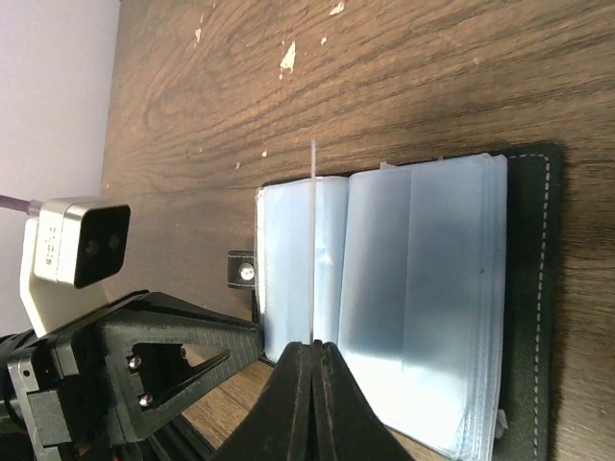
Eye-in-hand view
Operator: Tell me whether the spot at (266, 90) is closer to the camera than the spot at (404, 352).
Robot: No.
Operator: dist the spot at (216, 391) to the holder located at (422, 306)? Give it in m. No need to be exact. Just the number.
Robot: 0.19
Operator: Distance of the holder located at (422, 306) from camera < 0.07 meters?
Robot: No.
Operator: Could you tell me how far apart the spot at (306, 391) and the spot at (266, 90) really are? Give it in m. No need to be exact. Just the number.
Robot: 0.21
